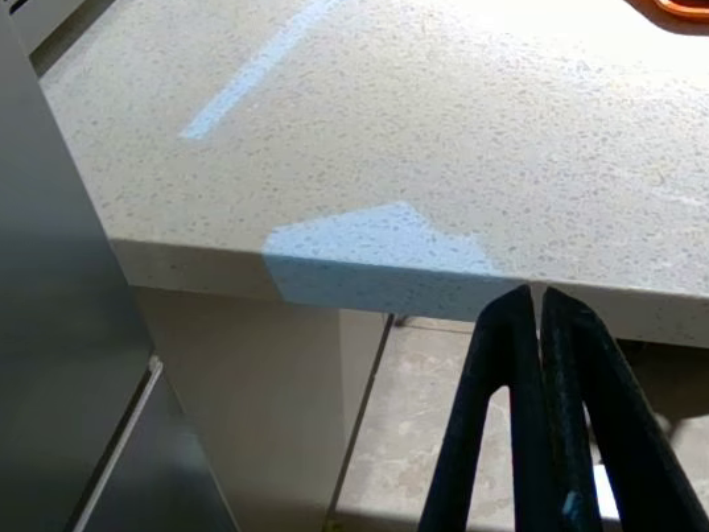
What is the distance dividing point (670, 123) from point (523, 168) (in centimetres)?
9.1

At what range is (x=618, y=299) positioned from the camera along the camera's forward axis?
0.398 metres

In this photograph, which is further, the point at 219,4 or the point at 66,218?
the point at 219,4

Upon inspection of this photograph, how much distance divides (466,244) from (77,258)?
18.1 centimetres

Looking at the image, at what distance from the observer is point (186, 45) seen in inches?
24.11

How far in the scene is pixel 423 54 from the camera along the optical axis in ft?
1.842

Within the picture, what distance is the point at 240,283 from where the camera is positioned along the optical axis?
0.460 metres

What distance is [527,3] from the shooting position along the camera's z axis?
59.4 centimetres

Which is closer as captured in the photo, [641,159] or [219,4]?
[641,159]

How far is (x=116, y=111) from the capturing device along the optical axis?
562 mm

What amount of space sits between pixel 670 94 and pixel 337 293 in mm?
232

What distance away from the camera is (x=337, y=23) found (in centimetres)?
60.7

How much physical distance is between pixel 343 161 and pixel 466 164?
68 mm

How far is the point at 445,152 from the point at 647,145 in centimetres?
11.1

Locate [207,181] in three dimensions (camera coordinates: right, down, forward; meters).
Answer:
(-0.078, -0.045, 0.494)

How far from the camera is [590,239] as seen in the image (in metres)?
0.422

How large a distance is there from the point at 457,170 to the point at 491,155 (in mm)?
23

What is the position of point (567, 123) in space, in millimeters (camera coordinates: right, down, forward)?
(121, -81, 492)

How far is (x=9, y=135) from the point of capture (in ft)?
1.191

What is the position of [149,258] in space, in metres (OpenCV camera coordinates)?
(-0.104, -0.003, 0.467)
